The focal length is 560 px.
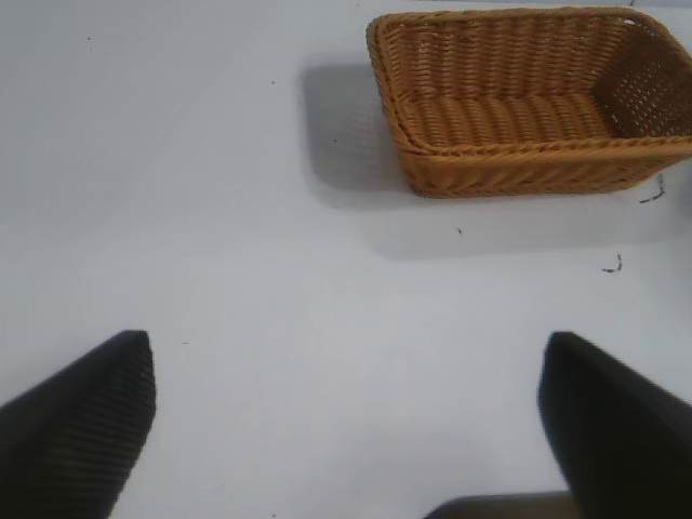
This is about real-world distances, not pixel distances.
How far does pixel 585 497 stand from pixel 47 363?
14.16 inches

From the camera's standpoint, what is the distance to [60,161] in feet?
1.561

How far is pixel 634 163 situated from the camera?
1.420 ft

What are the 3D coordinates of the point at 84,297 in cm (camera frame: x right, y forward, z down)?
(-19.0, 39.8, 3.7)

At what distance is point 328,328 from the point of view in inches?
15.43

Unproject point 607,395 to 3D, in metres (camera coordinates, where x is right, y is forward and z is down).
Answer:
(0.044, 0.097, 0.026)

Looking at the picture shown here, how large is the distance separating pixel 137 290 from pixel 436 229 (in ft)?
0.759

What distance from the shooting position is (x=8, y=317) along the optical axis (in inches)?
15.25

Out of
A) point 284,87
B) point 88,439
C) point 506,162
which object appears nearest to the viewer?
point 88,439

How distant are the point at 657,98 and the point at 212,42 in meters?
0.432

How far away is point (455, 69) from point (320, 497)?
385 mm

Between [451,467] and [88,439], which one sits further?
[451,467]

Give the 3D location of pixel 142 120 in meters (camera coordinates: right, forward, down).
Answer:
(-0.192, 0.513, -0.114)

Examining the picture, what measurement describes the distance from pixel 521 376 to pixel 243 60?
41.0 centimetres

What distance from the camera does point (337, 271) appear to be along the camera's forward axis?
0.422 m

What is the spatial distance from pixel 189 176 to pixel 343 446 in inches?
10.18

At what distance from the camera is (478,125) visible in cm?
51.8

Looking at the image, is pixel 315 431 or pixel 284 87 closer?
pixel 315 431

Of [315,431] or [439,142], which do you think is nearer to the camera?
[315,431]

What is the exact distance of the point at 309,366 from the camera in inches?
14.76

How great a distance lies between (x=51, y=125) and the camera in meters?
0.502

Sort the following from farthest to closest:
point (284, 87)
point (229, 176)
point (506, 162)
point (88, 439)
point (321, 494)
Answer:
point (284, 87)
point (229, 176)
point (506, 162)
point (321, 494)
point (88, 439)

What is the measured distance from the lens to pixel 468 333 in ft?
1.295
